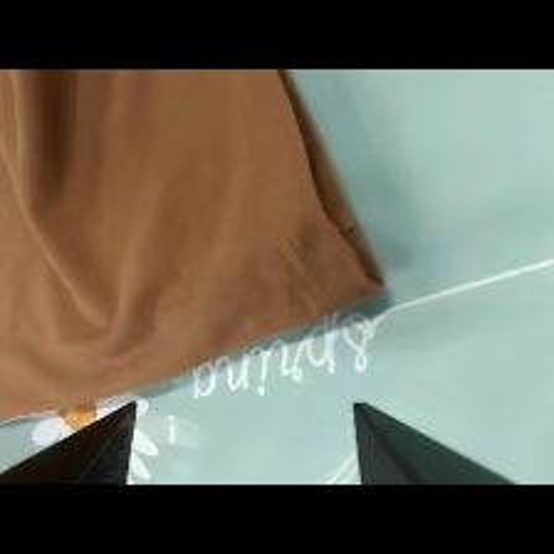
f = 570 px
distance camera pixel (134, 453)
31.1 centimeters
Depth of pixel (28, 438) from the viewer?
36.9 centimeters
How much more distant from the viewpoint is pixel (82, 396) than pixel (436, 278)?
12.8 centimeters
